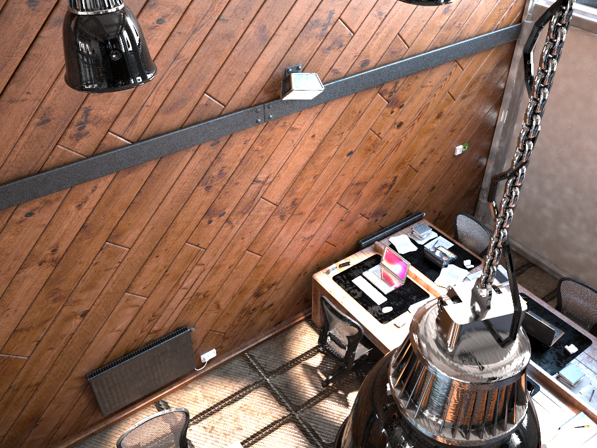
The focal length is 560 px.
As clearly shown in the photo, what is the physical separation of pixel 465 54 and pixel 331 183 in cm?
197

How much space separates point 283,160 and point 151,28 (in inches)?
69.3

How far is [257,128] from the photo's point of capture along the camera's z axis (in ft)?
15.8

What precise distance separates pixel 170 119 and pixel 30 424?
3.02 metres

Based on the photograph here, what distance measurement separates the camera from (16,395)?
4748 millimetres

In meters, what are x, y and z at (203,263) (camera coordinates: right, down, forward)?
(-0.88, 0.37, 5.25)

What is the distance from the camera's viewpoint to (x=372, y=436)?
106 cm

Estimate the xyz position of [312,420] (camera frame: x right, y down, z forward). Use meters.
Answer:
(0.14, 1.96, 5.59)

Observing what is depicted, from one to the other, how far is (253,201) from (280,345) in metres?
1.95

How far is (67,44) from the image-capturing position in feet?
8.52

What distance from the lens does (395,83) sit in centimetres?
553

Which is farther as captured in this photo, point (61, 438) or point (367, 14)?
point (61, 438)

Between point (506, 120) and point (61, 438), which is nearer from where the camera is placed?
point (61, 438)

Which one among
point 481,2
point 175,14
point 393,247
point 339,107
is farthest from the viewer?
point 393,247

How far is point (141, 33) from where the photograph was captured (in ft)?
8.84

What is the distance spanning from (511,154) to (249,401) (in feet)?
14.5

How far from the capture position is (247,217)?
5.28 meters

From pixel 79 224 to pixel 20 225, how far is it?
412 millimetres

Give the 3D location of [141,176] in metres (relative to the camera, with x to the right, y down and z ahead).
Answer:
(-1.21, -0.37, 4.37)

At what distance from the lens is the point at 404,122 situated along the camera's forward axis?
5.93 m

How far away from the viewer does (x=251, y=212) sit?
528 cm

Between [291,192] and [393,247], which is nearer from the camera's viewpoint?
[291,192]

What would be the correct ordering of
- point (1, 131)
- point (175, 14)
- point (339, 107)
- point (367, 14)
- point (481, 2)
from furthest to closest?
point (481, 2)
point (339, 107)
point (367, 14)
point (175, 14)
point (1, 131)
